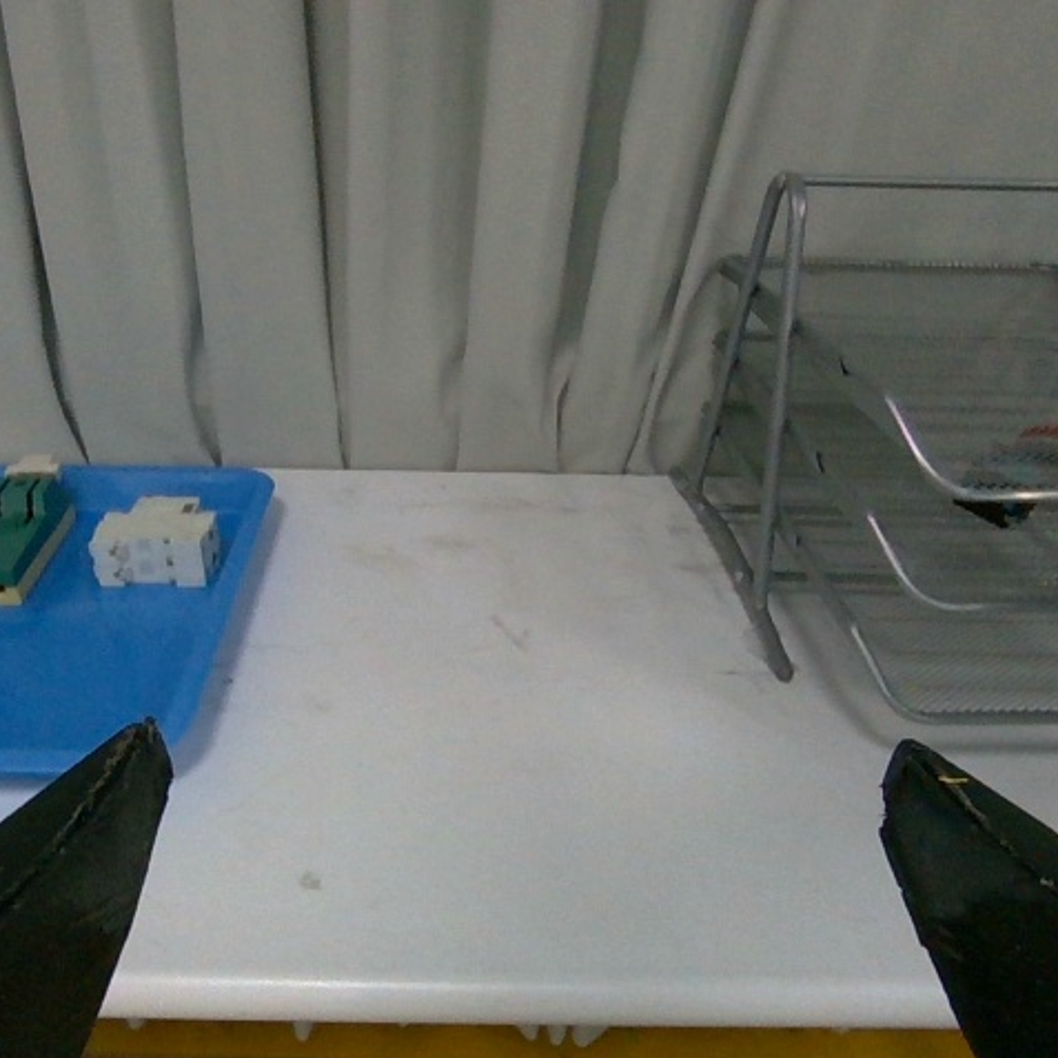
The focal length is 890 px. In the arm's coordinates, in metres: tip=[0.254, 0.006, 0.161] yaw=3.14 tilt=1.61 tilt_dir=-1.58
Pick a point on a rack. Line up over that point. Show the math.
Rack: at (917, 453)
Going straight down, the gripper lands: below the image
Gap right in the image ≈ 0.217 m
Gap up in the image ≈ 0.292 m
Image right, in the arm's axes = (cos(yaw), sin(yaw)) = (cos(3.14), sin(3.14)) = (-1.000, 0.002)
Image up, in the arm's axes = (-sin(yaw), cos(yaw)) = (-0.002, -1.000)
Move = gap right × image right + gap up × image up = 0.217 × (-1.000, 0.002) + 0.292 × (-0.002, -1.000) = (-0.218, -0.292) m
Target = tip + move = (0.254, 0.006) + (-0.218, -0.292) = (0.036, -0.286) m
Distance to move = √((-0.218)² + (-0.292)²) = 0.364 m
Lined up already (within 0.02 m)? 0.364 ≥ 0.02, so no
